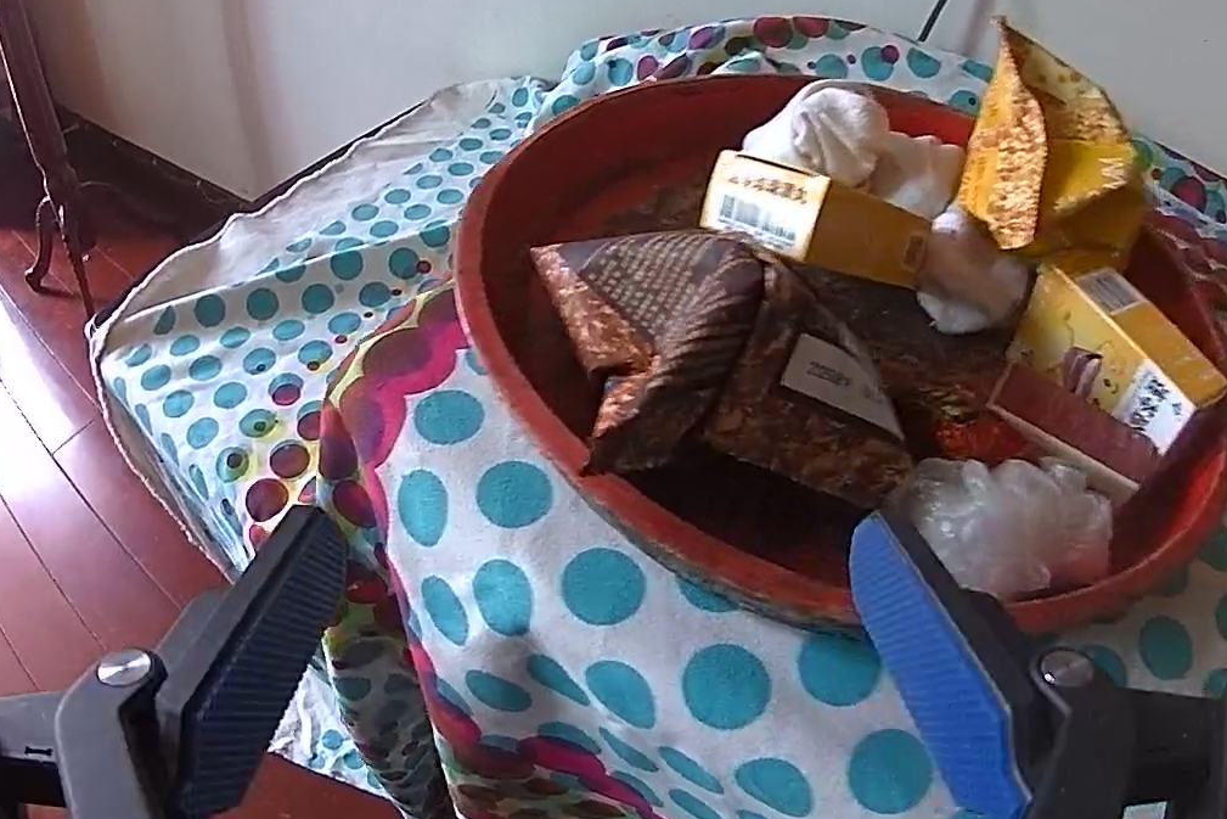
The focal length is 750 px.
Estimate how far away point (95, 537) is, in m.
0.831
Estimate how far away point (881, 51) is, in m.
0.474
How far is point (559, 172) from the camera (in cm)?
34.3
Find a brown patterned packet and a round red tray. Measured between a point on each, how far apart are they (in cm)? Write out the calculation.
Brown patterned packet: at (699, 334), depth ≈ 18.6 cm
Round red tray: at (624, 135), depth ≈ 37.3 cm
Offset across the image ≈ 9.4 cm
Depth offset = 37.3 − 18.6 = 18.7 cm
Straight-line distance = √(offset across the image² + depth offset²) = √(9.4² + 18.7²) = 20.9 cm
